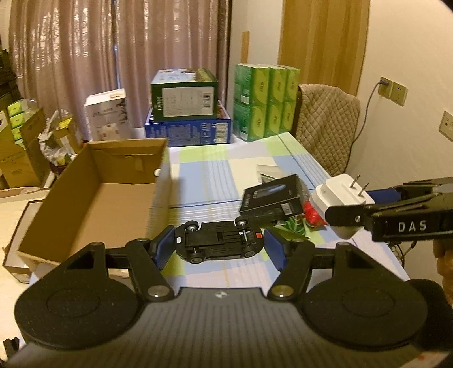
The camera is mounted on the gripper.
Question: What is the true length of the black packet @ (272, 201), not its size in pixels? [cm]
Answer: Around 12.9cm.

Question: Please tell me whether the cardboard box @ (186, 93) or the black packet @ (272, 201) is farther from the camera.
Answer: The cardboard box.

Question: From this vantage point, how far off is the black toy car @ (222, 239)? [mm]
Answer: Around 137mm.

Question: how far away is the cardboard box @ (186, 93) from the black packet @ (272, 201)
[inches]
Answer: Around 15.7in.

